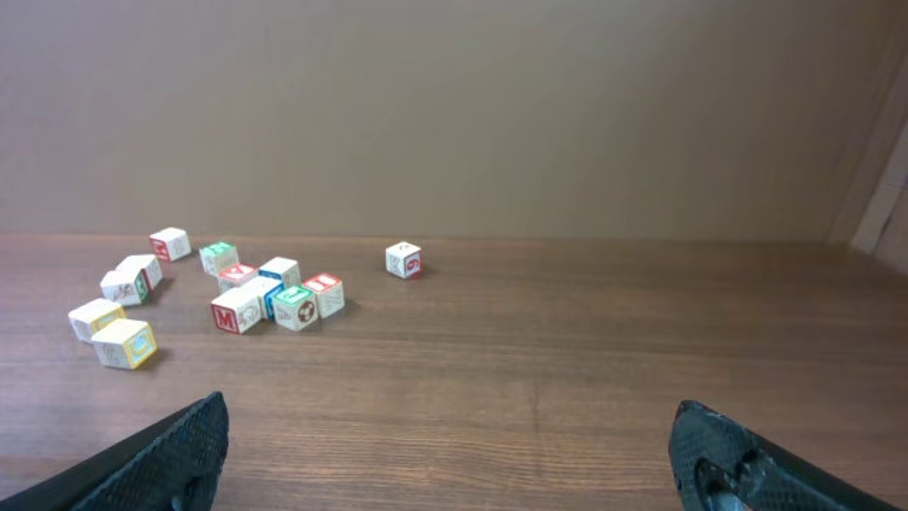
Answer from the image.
Counting the green-sided wooden cube @ (294, 300) and the pale wooden cube @ (124, 342), how many lie further left in the image than the pale wooden cube @ (124, 342): one or none?
(1) one
(2) none
(2)
If image x increased to the left instead, would the x of the green-sided wooden cube @ (294, 300) minus the x of the pale wooden cube @ (124, 342) be positive or negative?
(1) positive
(2) negative
(2)
After a pan to centre the red drawing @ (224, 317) that goes twice as far as needed, on which side of centre does the red drawing end up, left or right?
(1) right
(2) left
(1)
If something struck the red drawing on its left as seen in the photo, would the red drawing move toward the middle or the edge of the frame?
(1) the middle
(2) the edge
(1)
